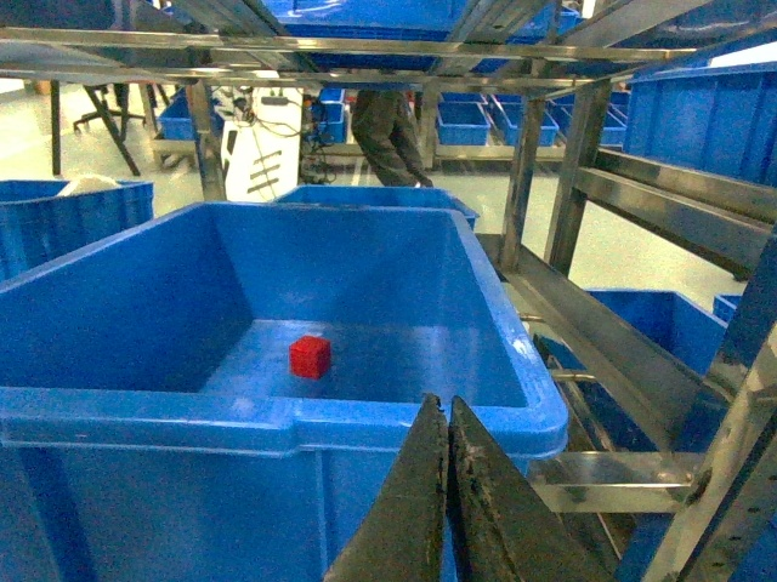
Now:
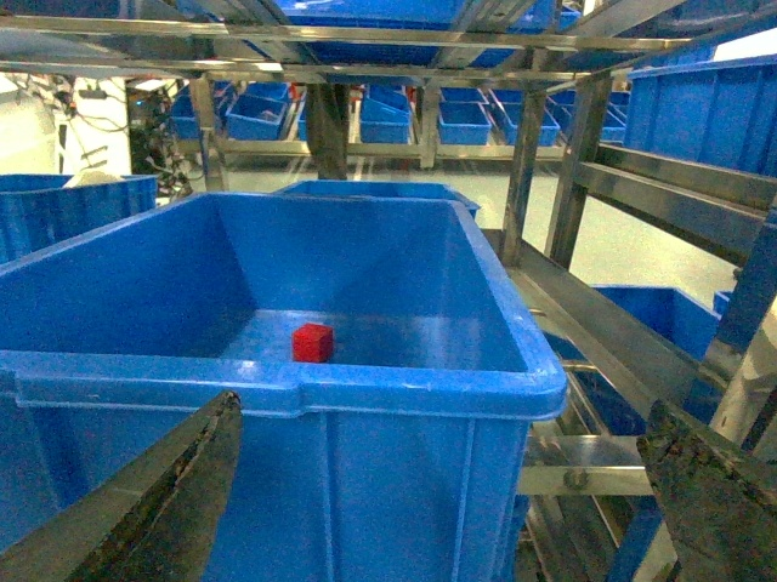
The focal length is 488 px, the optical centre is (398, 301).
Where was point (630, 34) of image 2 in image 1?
[631, 42]
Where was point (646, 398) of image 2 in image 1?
[647, 410]
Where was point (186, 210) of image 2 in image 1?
[181, 222]
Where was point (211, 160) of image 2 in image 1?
[208, 163]
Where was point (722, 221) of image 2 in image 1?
[724, 232]
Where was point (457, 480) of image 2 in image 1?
hidden
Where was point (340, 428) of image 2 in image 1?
[336, 467]
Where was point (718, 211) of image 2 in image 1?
[719, 221]
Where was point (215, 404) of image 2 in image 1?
on the gripper
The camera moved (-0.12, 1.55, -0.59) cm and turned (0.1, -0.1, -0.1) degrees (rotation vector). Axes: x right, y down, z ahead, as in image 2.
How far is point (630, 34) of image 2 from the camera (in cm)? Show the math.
In image 1: (631, 42)
Lens distortion: small
Without the rotation = (631, 42) rotated by (-0.1, 0.1, 0.1) degrees = (632, 43)
Shift in y = 43 - 34 = 9 px, too small to triangulate
Depth by eye ≈ 59.5 cm
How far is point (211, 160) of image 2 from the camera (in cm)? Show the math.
In image 1: (208, 163)
Lens distortion: small
Without the rotation = (208, 163) rotated by (-0.1, 0.1, 0.1) degrees = (209, 164)
Shift in y = 164 - 160 = 4 px, too small to triangulate
Depth by eye ≈ 100.8 cm
